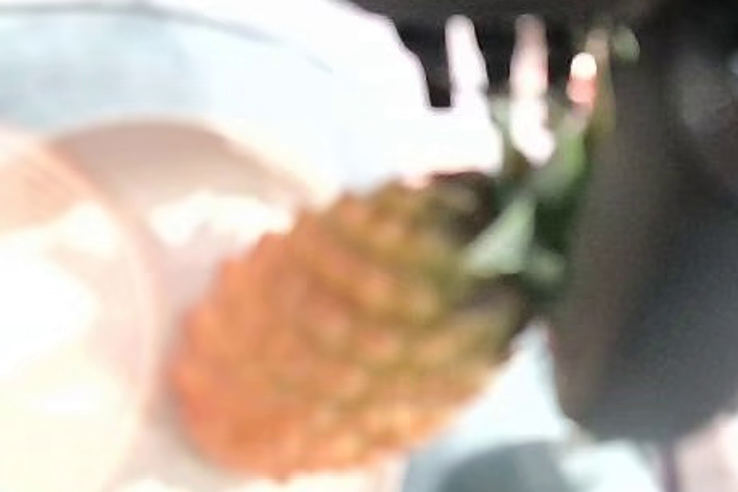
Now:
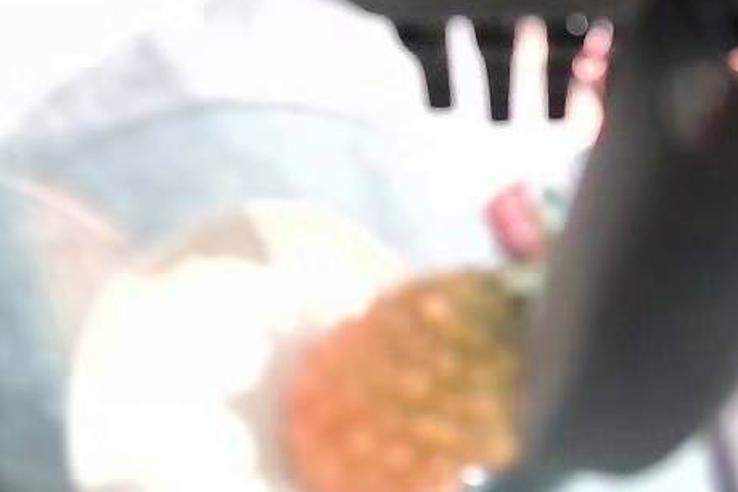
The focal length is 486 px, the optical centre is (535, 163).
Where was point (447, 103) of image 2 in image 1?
on the gripper
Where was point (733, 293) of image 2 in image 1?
on the gripper
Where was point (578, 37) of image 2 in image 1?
on the gripper
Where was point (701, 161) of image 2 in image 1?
on the gripper
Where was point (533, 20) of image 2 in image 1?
on the gripper
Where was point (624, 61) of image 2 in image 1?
on the gripper
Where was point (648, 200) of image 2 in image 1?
on the gripper
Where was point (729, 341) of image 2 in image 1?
on the gripper
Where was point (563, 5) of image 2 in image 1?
on the gripper
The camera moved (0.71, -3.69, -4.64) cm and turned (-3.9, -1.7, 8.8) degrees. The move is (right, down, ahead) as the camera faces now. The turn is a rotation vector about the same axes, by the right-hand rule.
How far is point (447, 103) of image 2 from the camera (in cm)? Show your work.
In image 1: it moves with the camera, so can't triangulate
Estimated depth ≈ 16.0 cm
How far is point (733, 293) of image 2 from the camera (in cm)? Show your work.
In image 1: it moves with the camera, so can't triangulate
Estimated depth ≈ 6.9 cm
